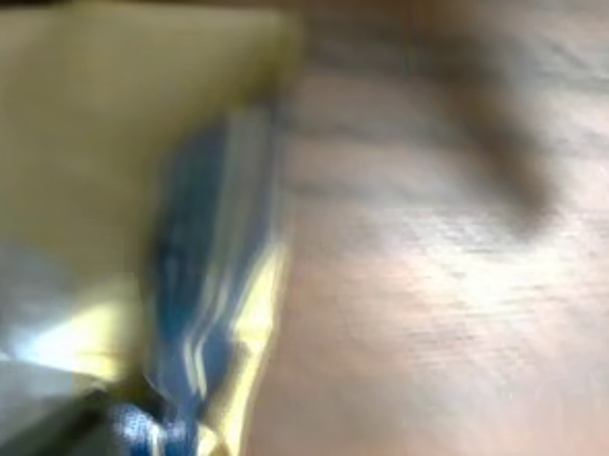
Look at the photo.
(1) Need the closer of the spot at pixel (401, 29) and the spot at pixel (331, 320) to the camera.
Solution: The spot at pixel (401, 29)
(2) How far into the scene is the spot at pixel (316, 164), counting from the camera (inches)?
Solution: 3.4 inches
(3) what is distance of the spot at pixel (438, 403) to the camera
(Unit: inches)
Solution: 4.9 inches
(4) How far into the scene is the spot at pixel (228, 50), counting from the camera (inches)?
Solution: 2.9 inches
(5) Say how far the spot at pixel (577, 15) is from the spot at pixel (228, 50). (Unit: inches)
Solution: 1.7 inches
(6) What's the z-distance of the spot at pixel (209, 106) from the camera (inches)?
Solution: 3.0 inches
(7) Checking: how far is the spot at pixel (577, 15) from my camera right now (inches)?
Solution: 3.1 inches
